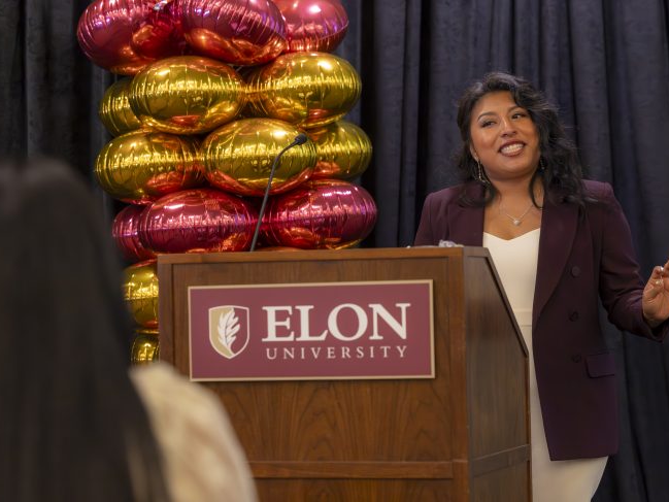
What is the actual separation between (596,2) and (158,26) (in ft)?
6.54

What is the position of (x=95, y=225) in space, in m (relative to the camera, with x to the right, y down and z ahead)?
(-0.18, -0.02, 1.50)

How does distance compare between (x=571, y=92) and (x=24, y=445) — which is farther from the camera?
(x=571, y=92)

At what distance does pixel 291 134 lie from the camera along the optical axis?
21.4ft

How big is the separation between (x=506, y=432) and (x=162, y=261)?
82 cm

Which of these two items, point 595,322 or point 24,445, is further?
point 595,322

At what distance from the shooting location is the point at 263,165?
21.2ft

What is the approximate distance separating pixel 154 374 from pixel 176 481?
161 millimetres

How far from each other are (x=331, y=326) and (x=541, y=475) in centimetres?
154

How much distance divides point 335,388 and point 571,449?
4.84 feet

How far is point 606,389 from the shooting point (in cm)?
532

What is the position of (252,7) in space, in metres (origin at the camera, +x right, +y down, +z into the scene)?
(-0.27, -0.80, 6.47)

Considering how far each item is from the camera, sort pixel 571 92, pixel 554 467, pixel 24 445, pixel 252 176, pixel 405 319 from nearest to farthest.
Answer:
1. pixel 24 445
2. pixel 405 319
3. pixel 554 467
4. pixel 252 176
5. pixel 571 92

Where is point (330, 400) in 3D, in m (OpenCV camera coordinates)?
(-0.01, 0.29, 3.86)

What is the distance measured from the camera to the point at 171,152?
6.83m

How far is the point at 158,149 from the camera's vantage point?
6.79 metres

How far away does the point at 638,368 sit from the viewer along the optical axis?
7.84 metres

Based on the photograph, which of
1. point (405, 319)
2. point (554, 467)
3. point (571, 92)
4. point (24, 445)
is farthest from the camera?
point (571, 92)

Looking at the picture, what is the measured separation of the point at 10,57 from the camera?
8.30m

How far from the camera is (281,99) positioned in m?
6.72

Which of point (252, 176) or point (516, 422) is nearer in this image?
point (516, 422)

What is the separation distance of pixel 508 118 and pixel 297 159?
966 millimetres

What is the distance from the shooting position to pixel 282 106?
6747mm
